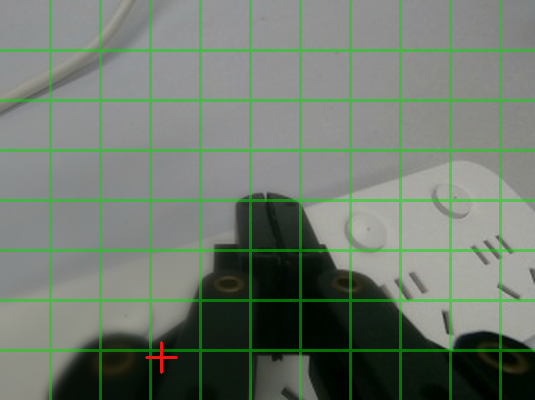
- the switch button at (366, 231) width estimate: 15 millimeters.
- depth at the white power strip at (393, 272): 122 millimeters.
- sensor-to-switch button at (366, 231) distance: 127 millimeters.
